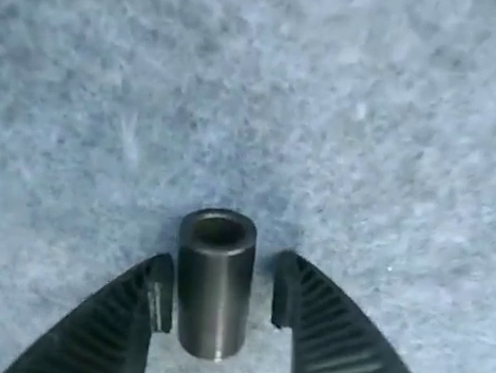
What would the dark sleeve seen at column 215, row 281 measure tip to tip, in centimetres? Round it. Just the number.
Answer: 4
